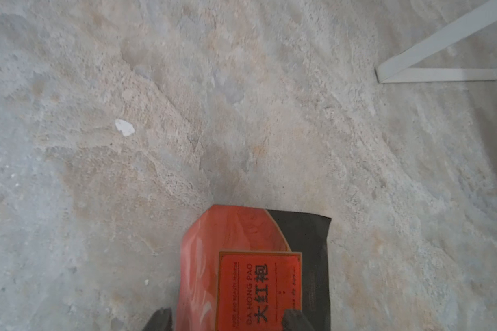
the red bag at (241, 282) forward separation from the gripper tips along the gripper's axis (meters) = 0.02
